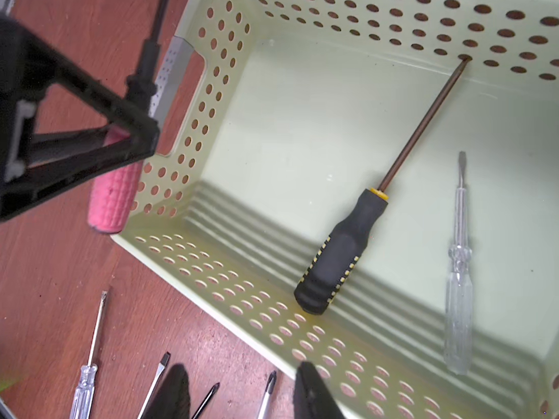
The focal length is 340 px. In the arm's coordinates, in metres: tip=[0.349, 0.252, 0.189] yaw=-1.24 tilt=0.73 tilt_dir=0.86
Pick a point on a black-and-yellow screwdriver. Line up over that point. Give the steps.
Black-and-yellow screwdriver: at (332, 258)
Spot straight below the gripper: (347, 300)
Error right in the picture ≈ -0.006 m
Error up in the picture ≈ 0.029 m
Picture right, in the arm's axes = (cos(yaw), sin(yaw)) = (cos(-1.24), sin(-1.24)) = (0.325, -0.946)
Picture up, in the arm's axes = (-sin(yaw), cos(yaw)) = (0.946, 0.325)
Move = error right · picture right + error up · picture up = -0.006 · (0.325, -0.946) + 0.029 · (0.946, 0.325) = (0.025, 0.015) m
New position = tip + move = (0.349, 0.252) + (0.025, 0.015) = (0.374, 0.267) m
Distance to move = √(0.025² + 0.015²) = 0.029 m
Lined up to begin with (within 0.02 m)? 0.029 ≥ 0.02, so no
